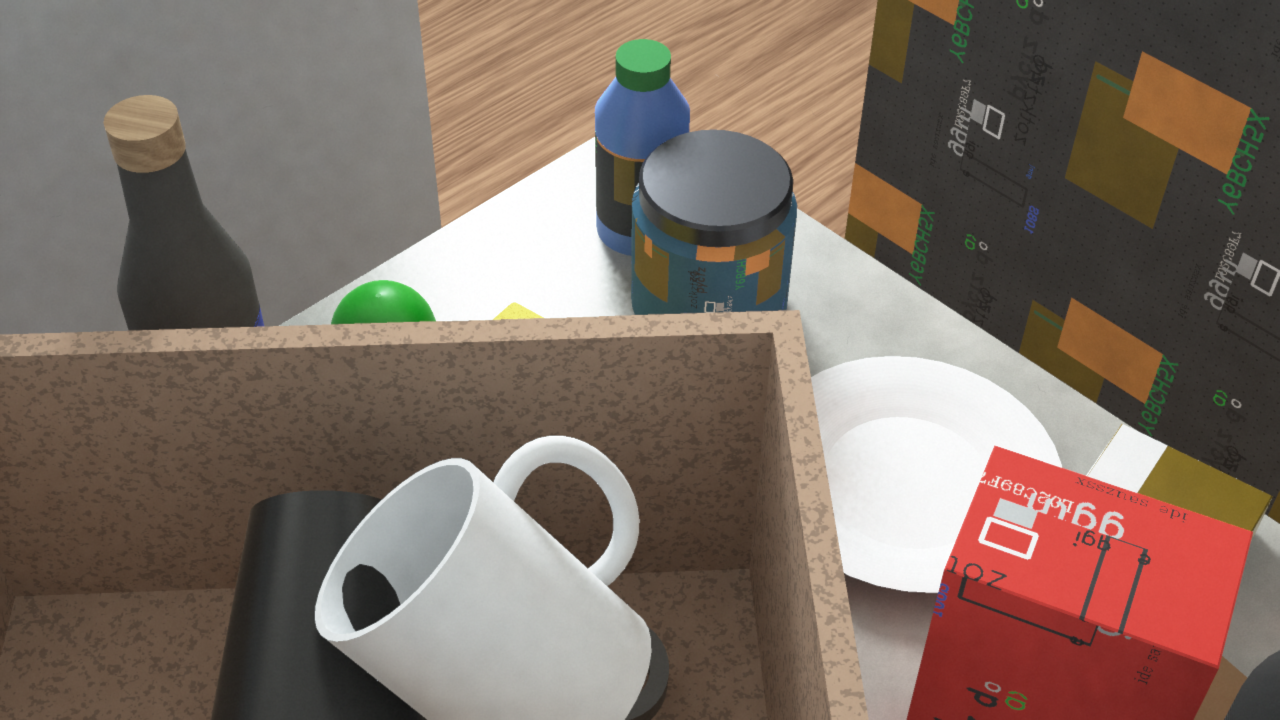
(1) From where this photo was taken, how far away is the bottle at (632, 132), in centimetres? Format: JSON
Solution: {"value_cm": 89.2}
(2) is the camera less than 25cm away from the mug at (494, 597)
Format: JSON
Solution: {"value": false}
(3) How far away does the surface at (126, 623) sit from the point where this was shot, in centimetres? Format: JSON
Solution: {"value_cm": 77.5}
